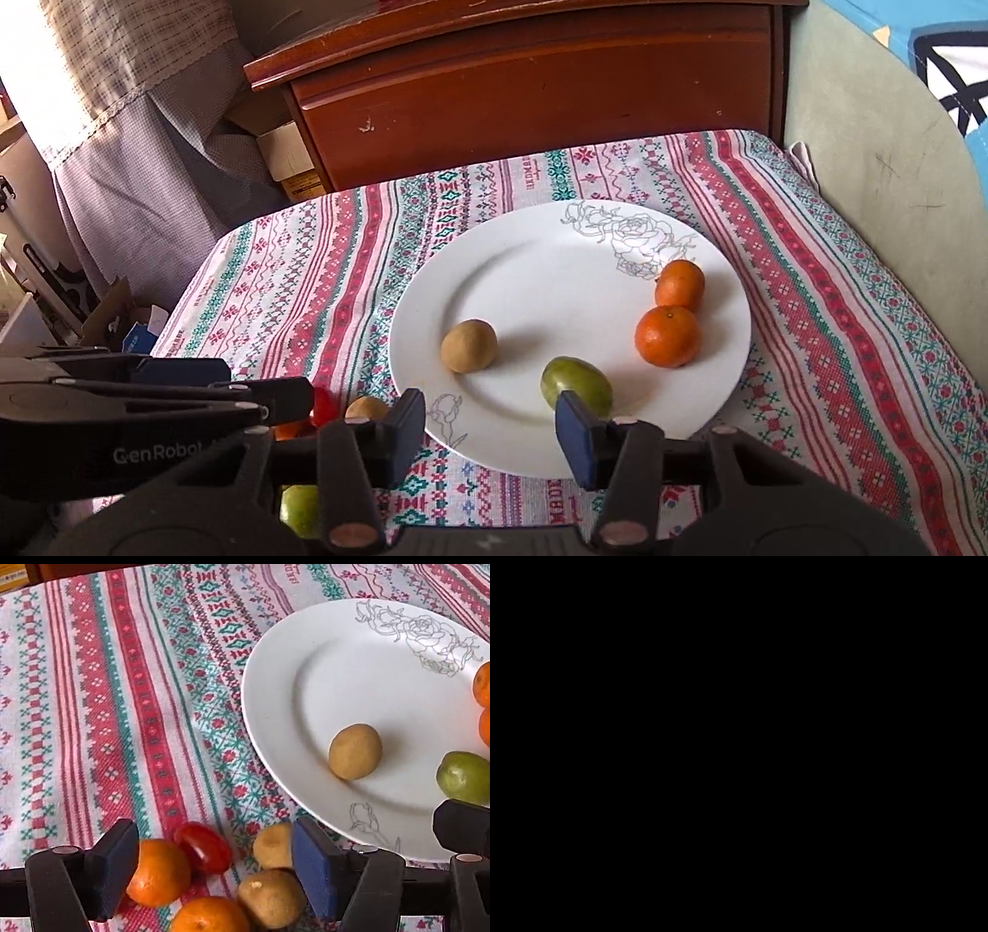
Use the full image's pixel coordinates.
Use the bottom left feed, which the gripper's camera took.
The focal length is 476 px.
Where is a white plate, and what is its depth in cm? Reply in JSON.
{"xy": [292, 682], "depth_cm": 28.9}
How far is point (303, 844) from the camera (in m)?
0.124
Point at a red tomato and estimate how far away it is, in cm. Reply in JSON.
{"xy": [204, 846], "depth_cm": 21.1}
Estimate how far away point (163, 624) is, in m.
0.334
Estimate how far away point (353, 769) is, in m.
0.235
